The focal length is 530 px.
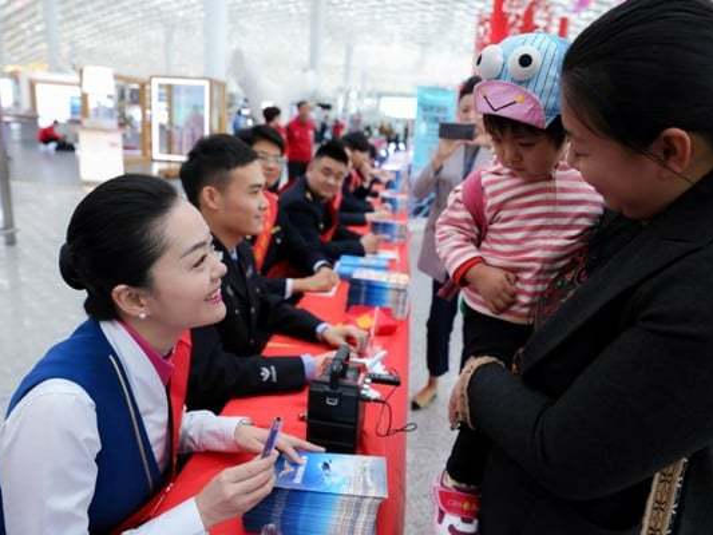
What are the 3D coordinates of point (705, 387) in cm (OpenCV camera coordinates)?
(34, 12, 51)

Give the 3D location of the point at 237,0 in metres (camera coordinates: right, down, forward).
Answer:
(-4.01, -9.00, 17.96)

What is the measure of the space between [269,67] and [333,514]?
56.2ft

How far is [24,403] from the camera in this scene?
82 cm

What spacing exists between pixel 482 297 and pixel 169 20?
87.9 ft

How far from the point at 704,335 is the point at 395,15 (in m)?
21.5

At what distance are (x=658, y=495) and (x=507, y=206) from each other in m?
0.63

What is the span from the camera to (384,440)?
125 centimetres

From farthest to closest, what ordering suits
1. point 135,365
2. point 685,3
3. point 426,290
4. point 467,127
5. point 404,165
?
point 404,165, point 426,290, point 467,127, point 135,365, point 685,3

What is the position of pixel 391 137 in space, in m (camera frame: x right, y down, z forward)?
(1.28, -4.77, 19.35)

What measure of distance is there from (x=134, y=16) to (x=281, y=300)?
1019 inches

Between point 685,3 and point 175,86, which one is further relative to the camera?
point 175,86

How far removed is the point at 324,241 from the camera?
3.55m

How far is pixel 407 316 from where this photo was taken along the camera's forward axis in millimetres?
2183

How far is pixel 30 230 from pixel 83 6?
788 inches

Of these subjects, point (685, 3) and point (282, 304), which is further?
point (282, 304)

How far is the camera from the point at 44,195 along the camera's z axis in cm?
765

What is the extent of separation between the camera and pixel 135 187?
100cm

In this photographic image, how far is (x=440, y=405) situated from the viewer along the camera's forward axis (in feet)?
9.07

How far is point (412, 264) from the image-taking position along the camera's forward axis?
5550mm

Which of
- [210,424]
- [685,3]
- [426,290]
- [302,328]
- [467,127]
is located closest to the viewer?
[685,3]

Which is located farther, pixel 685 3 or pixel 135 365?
pixel 135 365

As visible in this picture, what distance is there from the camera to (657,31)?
0.53m
